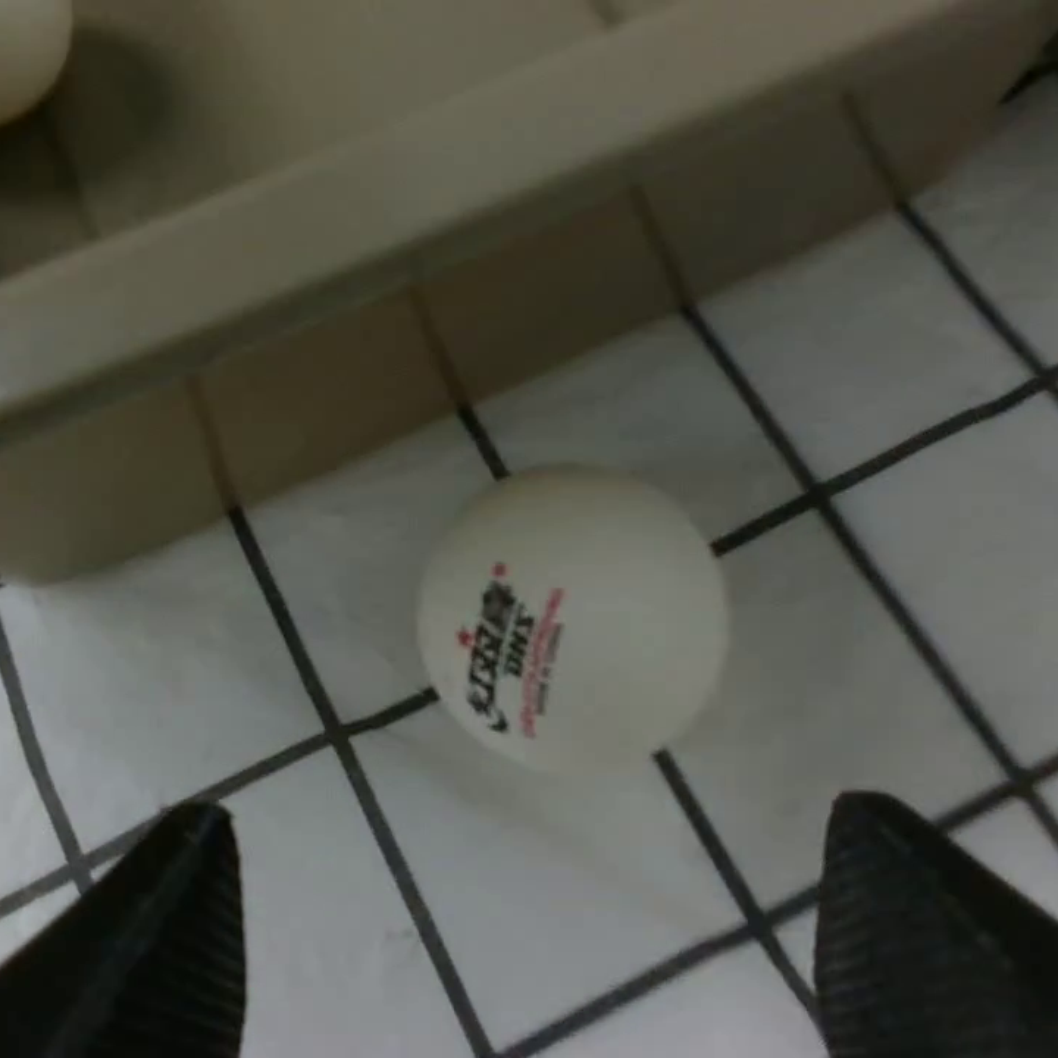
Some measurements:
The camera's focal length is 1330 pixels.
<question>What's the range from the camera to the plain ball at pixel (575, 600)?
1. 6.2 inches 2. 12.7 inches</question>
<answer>1. 6.2 inches</answer>
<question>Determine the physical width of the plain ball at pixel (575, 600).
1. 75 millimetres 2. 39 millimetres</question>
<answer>2. 39 millimetres</answer>
